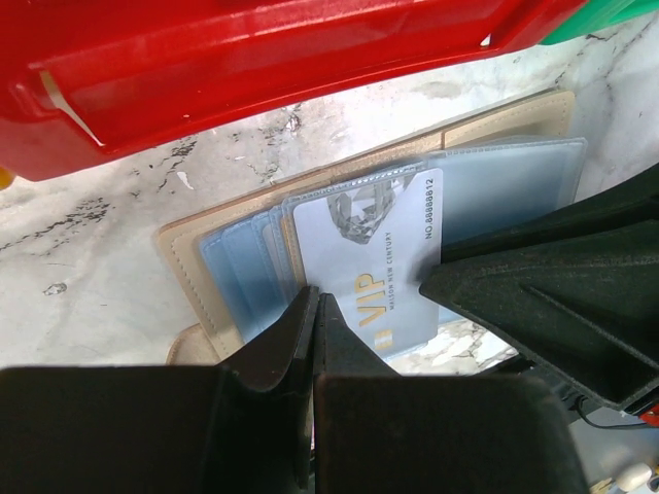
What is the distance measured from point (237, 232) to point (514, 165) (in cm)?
10.2

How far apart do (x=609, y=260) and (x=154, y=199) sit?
14.1cm

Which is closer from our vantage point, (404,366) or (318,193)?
(318,193)

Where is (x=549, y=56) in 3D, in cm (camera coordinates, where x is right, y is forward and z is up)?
(8.0, 14.7, 7.2)

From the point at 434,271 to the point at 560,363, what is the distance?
56 mm

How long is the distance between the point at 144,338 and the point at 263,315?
0.042 metres

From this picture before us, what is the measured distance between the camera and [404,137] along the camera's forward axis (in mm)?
141

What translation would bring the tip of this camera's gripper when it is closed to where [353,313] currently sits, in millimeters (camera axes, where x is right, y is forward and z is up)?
(15, 14, -6)

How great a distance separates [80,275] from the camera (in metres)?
0.121

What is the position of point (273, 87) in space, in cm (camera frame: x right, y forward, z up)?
(-1.2, 8.1, 3.3)

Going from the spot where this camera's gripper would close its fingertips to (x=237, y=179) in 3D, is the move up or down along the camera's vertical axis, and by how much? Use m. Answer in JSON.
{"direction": "up", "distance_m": 0.041}

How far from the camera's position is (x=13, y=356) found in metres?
0.126

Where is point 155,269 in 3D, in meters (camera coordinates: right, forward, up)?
(-0.057, 0.130, -0.006)

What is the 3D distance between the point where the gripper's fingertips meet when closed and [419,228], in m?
0.048

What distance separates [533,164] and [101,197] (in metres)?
0.144

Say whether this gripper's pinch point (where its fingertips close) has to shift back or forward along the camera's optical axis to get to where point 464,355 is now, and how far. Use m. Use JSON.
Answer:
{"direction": "forward", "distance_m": 0.089}

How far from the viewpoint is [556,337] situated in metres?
0.150

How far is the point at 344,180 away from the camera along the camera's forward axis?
14.0 cm

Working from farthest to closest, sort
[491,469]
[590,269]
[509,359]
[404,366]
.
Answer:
[509,359]
[404,366]
[590,269]
[491,469]

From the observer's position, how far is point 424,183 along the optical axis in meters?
0.142

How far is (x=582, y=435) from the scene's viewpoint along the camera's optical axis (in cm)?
41.9

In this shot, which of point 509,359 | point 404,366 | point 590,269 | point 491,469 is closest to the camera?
point 491,469

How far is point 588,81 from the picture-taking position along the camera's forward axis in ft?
0.529

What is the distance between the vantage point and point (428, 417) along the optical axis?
0.100ft

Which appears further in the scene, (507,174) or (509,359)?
(509,359)

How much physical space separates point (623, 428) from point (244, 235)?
0.527 metres

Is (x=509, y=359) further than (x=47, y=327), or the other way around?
(x=509, y=359)
